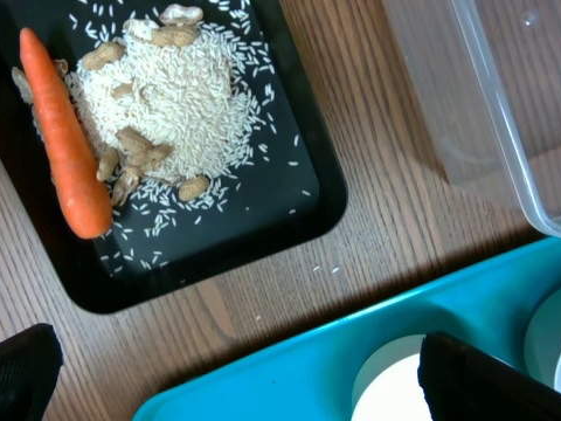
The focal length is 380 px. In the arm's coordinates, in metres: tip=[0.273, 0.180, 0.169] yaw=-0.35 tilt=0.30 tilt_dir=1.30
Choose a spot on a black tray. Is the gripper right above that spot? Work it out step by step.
Black tray: pixel (241, 234)
Spot straight below the gripper: (245, 222)
Gap right in the image: about -0.003 m
Gap up in the image: about -0.009 m
Image right, in the arm's axes = (cos(yaw), sin(yaw)) = (cos(-0.35), sin(-0.35)) = (0.939, -0.343)
Image up, in the arm's axes = (-sin(yaw), cos(yaw)) = (0.343, 0.939)
Move = gap right * image right + gap up * image up = -0.003 * (0.939, -0.343) + (-0.009) * (0.343, 0.939) = (-0.006, -0.007) m
New position = tip + move = (0.273, 0.180) + (-0.006, -0.007) = (0.267, 0.173) m
Length of the move = sqrt((-0.006)^2 + (-0.007)^2) = 0.009 m
Lined up (within 0.02 m)? 0.009 < 0.02, so yes
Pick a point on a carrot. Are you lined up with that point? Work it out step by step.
Carrot: pixel (82, 192)
Spot straight below the gripper: (245, 222)
Gap right in the image: about -0.103 m
Gap up in the image: about 0.022 m
Image right, in the arm's axes = (cos(yaw), sin(yaw)) = (cos(-0.35), sin(-0.35)) = (0.939, -0.343)
Image up, in the arm's axes = (-sin(yaw), cos(yaw)) = (0.343, 0.939)
Move = gap right * image right + gap up * image up = -0.103 * (0.939, -0.343) + 0.022 * (0.343, 0.939) = (-0.089, 0.056) m
New position = tip + move = (0.273, 0.180) + (-0.089, 0.056) = (0.184, 0.236) m
Length of the move = sqrt((-0.089)^2 + 0.056^2) = 0.105 m
Lined up (within 0.02 m)? 0.105 >= 0.02, so no
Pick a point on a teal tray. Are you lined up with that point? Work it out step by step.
Teal tray: pixel (288, 384)
Spot straight below the gripper: (245, 222)
Gap right in the image: about 0.034 m
Gap up in the image: about -0.123 m
Image right, in the arm's axes = (cos(yaw), sin(yaw)) = (cos(-0.35), sin(-0.35)) = (0.939, -0.343)
Image up, in the arm's axes = (-sin(yaw), cos(yaw)) = (0.343, 0.939)
Move = gap right * image right + gap up * image up = 0.034 * (0.939, -0.343) + (-0.123) * (0.343, 0.939) = (-0.010, -0.127) m
New position = tip + move = (0.273, 0.180) + (-0.010, -0.127) = (0.263, 0.053) m
Length of the move = sqrt((-0.010)^2 + (-0.127)^2) = 0.127 m
Lined up (within 0.02 m)? 0.127 >= 0.02, so no
